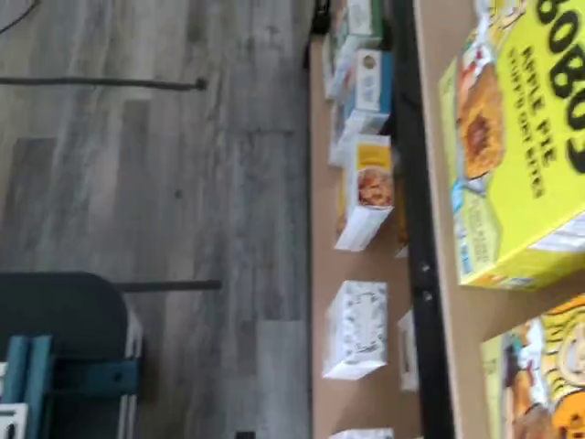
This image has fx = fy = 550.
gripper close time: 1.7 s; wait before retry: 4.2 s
What's the distance from my viewpoint to the orange box seen at (548, 375)?
Answer: 251 millimeters.
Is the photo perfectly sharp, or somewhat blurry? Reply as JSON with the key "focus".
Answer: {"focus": "somewhat blurry"}
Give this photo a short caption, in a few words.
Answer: Boxed goods on shelves, seen from above
The surface at (534, 370) — depth?
Answer: 264 millimeters.
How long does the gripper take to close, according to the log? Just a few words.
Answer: 1.7 s
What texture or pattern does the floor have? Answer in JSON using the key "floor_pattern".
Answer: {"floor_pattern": "wood-grain planks"}
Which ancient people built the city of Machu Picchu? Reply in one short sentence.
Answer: The Inca built Machu Picchu.
Depth estimate for the point seen at (465, 319), please.
Answer: 338 millimeters.
closer to camera: the surface at (263, 222) or the surface at (327, 346)?
Answer: The surface at (327, 346).
